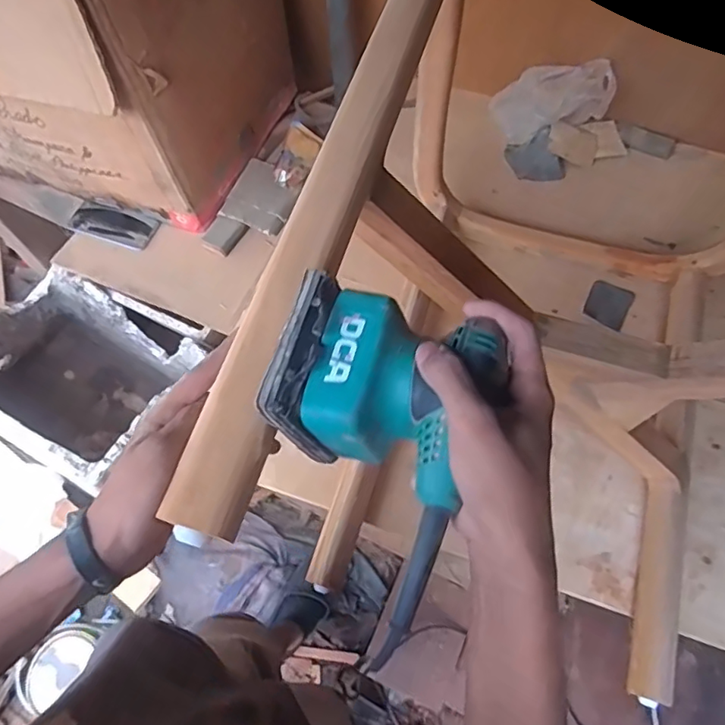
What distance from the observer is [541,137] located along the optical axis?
43.83 inches

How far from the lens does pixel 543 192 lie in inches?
43.62

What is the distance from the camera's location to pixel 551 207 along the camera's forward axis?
1099 millimetres

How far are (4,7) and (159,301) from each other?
457 mm

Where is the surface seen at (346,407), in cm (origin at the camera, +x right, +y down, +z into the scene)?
(-0.9, 2.6, 31.8)

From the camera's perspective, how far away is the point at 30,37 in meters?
0.74

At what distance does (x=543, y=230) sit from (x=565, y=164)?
0.21 meters

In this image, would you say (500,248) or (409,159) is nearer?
(409,159)

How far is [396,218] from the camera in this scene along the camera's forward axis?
1.664 feet

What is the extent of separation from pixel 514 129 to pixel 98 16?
2.531ft

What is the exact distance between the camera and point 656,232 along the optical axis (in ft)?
3.41

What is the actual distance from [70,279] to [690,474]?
1432 mm

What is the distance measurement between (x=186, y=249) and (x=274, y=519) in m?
0.75

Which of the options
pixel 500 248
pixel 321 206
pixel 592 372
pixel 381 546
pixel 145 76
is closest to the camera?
pixel 321 206

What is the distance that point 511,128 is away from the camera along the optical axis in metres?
1.11

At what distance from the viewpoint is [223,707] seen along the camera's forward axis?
1.498 ft

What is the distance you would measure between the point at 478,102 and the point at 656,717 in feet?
4.74

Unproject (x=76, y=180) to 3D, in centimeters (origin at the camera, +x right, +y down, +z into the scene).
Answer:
(-53.5, -34.1, 102.3)

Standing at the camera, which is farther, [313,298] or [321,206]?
[321,206]

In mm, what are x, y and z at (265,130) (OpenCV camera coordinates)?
(-204, -490, 1151)

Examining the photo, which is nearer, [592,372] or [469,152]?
[592,372]

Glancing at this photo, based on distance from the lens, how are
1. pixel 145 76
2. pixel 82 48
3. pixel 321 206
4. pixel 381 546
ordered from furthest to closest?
pixel 381 546, pixel 145 76, pixel 82 48, pixel 321 206

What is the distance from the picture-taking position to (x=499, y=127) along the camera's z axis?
1132 millimetres
